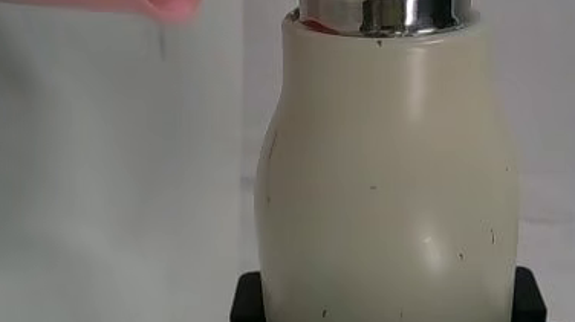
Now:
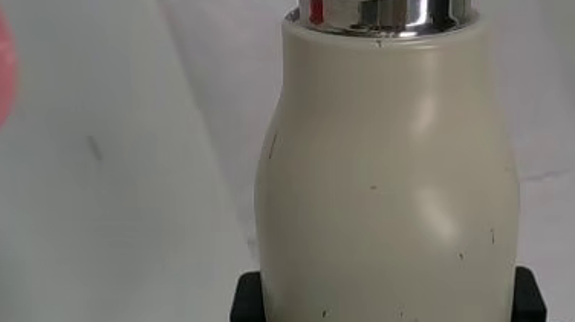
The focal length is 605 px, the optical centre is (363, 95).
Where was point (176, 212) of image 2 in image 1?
[200, 128]
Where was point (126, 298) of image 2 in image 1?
[141, 199]
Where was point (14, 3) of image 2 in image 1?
out of view
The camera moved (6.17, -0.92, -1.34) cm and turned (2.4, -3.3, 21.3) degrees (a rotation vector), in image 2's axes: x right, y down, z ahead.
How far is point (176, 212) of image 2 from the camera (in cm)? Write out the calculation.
Match in image 1: (200, 128)
Lens distortion: small
Corrected for the turn = (200, 128) rotated by (-2.4, 3.3, -21.3) degrees = (263, 203)
Shift in x = 263 - 176 = 87 px
Pixels from centre = 263 - 363 = -100 px
Depth = (focal length * move right - pixels from centre * move ahead) / shift = (605 * 6.17 - (-100) * (-1.34)) / 87 = (3732.85 - 134) / 87 = 3598.85 / 87 = 41.4 cm
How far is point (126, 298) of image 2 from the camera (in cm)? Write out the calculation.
Match in image 1: (141, 199)
Lens distortion: small
Corrected for the turn = (141, 199) rotated by (-2.4, 3.3, -21.3) degrees = (234, 290)
Shift in x = 234 - 126 = 108 px
Pixels from centre = 234 - 363 = -129 px
Depth = (focal length * move right - pixels from centre * move ahead) / shift = (605 * 6.17 - (-129) * (-1.34)) / 108 = (3732.85 - 172.86) / 108 = 3559.99 / 108 = 33.0 cm
